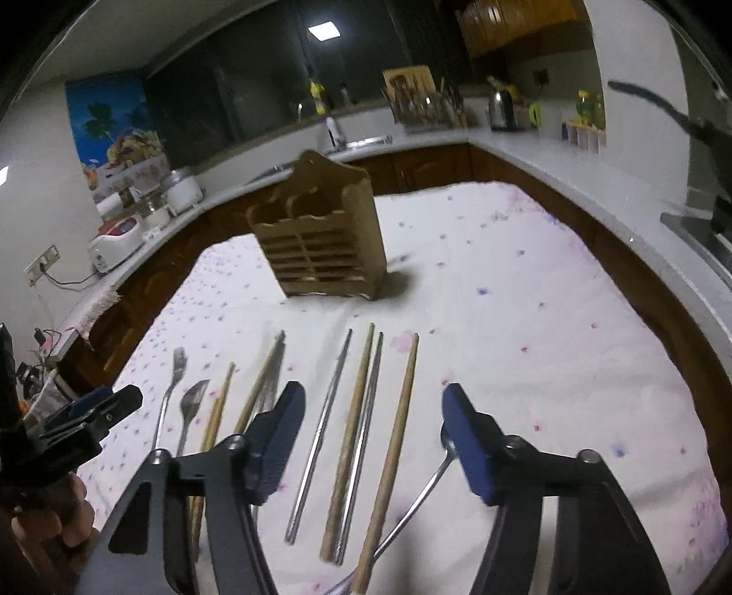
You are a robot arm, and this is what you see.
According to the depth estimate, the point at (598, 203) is 32 cm from the camera.
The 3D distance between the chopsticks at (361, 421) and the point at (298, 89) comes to 209 cm.
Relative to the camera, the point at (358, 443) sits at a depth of 21 cm.
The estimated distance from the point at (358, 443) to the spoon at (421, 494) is 7 cm.
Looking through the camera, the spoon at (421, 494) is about 17 cm away.
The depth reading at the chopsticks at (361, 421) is 22 cm.
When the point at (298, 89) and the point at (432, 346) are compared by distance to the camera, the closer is the point at (432, 346).
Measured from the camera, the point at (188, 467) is 6 cm away.
